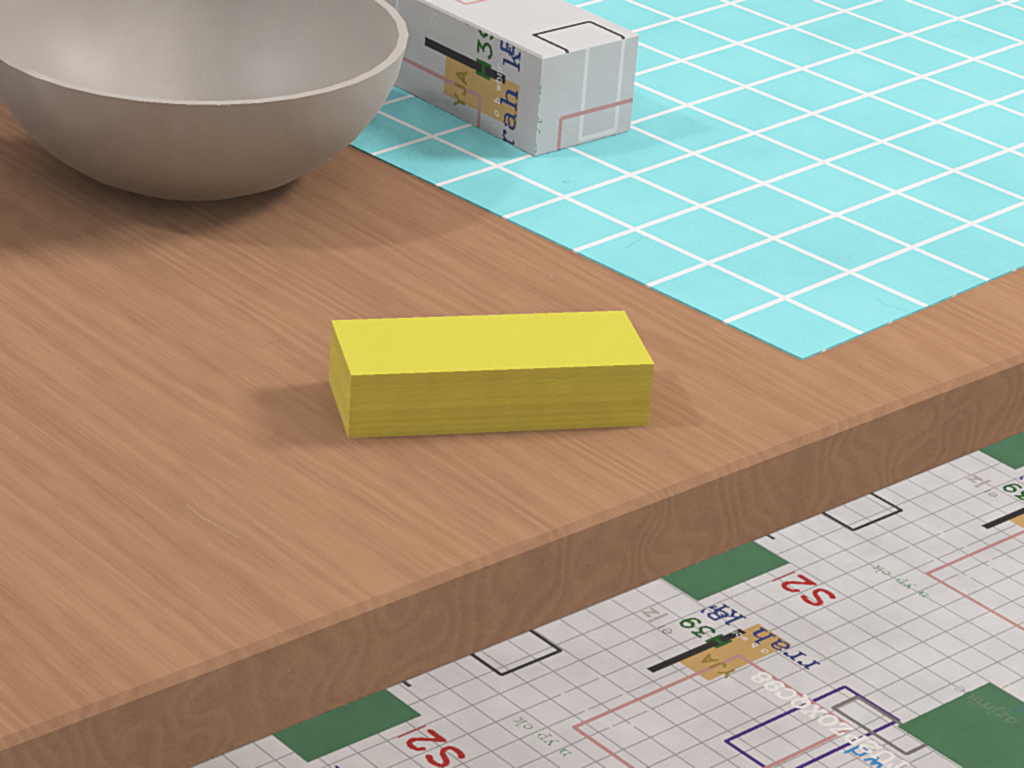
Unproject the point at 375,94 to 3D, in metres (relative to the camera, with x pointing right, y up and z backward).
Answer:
(-0.043, 0.091, -0.905)

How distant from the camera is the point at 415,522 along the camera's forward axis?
74.8 centimetres

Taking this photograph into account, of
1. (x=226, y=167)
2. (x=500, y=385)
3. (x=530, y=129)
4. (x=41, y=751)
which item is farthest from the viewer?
(x=530, y=129)

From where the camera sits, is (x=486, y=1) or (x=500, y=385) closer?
(x=500, y=385)

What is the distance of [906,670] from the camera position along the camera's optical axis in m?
1.890

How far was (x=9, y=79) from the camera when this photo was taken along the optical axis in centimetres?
88.8

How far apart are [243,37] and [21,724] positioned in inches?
15.28

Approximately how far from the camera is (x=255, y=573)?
72.0 centimetres

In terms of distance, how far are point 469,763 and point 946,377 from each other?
95.7 cm

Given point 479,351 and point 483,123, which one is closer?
point 479,351

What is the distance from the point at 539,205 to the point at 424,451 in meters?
0.174

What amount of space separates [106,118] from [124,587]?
210mm

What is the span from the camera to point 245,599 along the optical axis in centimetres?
70.9

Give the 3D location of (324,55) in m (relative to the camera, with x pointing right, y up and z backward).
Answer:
(-0.064, 0.112, -0.975)

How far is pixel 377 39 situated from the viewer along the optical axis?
0.956 meters

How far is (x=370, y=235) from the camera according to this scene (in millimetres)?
908

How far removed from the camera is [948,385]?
0.843 metres
